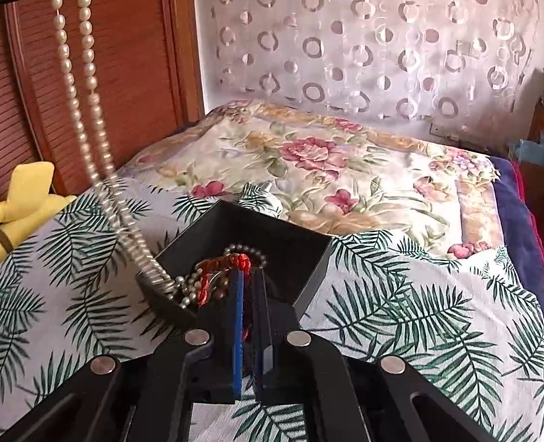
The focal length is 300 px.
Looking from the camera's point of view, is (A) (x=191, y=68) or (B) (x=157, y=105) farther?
(A) (x=191, y=68)

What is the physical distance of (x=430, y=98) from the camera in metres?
1.646

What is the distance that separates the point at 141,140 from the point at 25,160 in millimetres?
524

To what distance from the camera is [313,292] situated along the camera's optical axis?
273 millimetres

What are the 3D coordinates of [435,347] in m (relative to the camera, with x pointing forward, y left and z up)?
(0.233, -0.154, -0.119)

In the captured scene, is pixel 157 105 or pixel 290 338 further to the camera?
pixel 157 105

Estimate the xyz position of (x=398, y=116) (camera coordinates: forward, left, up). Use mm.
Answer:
(1818, -870, 686)

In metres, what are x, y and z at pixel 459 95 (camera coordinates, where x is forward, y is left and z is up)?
(1.532, -1.229, 0.776)

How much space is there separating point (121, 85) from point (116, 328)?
3.320ft

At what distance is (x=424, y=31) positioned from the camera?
1.397 m

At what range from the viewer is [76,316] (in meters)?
0.257

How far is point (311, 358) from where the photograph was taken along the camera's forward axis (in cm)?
7.3

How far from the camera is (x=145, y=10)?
0.894m

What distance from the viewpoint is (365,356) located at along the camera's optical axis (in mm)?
236

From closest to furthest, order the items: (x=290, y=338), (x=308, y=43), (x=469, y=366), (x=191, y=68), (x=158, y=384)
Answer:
(x=158, y=384), (x=290, y=338), (x=469, y=366), (x=308, y=43), (x=191, y=68)

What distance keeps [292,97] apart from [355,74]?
494mm

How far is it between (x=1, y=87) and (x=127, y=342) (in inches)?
33.18

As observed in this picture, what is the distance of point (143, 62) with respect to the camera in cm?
100.4

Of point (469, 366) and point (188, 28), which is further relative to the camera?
point (188, 28)

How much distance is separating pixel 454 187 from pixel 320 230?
1.897ft

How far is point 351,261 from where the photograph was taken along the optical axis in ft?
1.055

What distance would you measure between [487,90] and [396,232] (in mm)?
1535

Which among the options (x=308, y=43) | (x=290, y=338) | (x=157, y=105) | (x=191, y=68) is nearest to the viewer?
(x=290, y=338)
